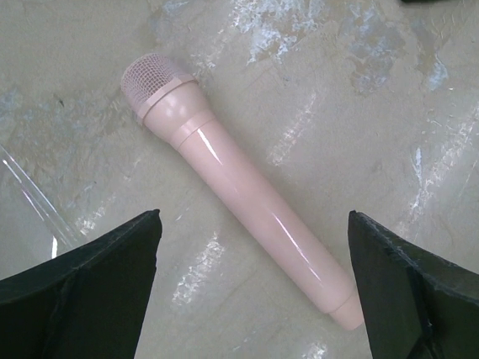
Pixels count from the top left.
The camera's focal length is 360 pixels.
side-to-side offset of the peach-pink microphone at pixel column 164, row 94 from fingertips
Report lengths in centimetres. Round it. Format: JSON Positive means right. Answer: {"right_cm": -6}
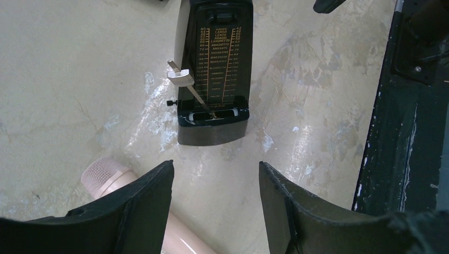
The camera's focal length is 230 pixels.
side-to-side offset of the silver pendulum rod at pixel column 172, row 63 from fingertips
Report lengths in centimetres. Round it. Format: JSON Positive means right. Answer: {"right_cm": -3}
